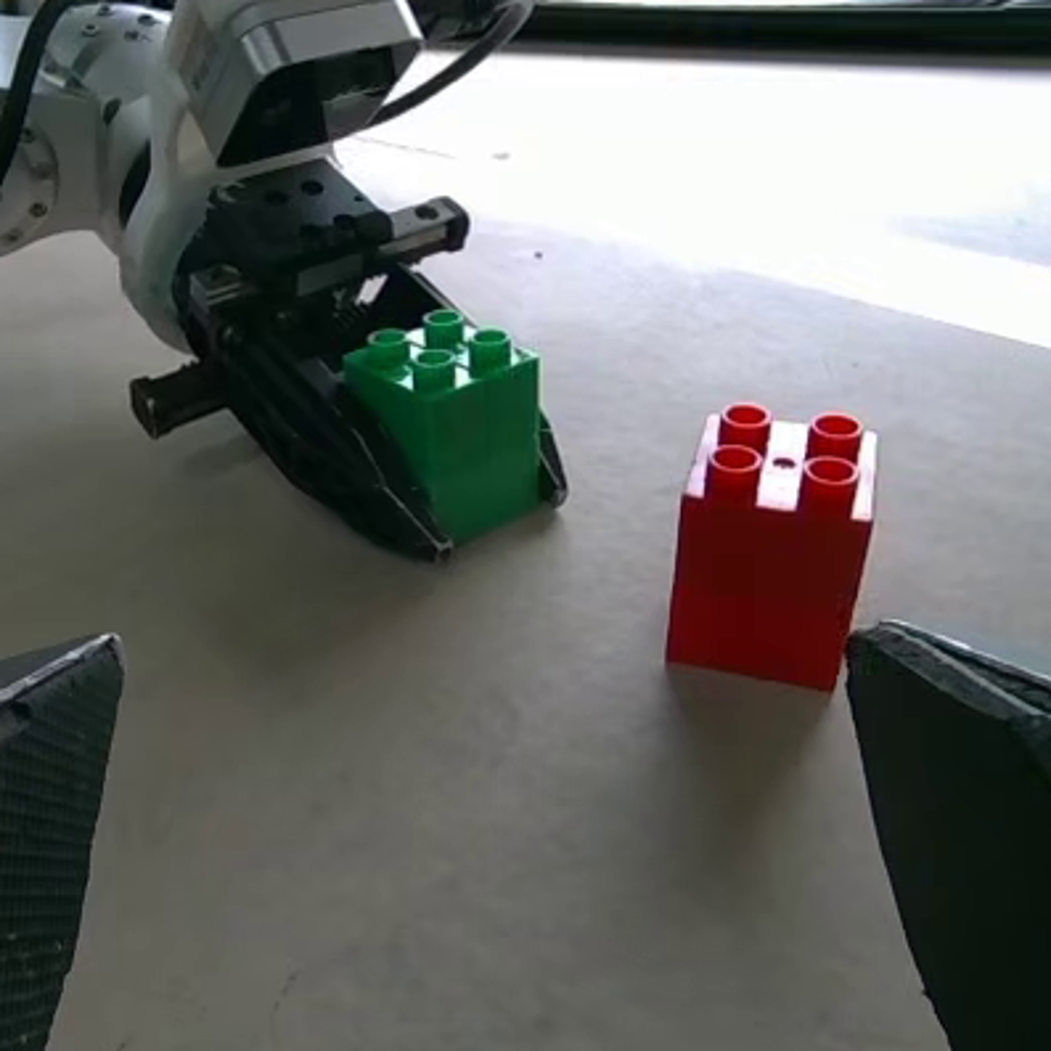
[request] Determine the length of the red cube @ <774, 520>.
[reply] 45 millimeters.
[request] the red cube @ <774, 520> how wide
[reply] 30 millimeters.
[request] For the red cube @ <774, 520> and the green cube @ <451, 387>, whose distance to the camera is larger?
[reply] The green cube.
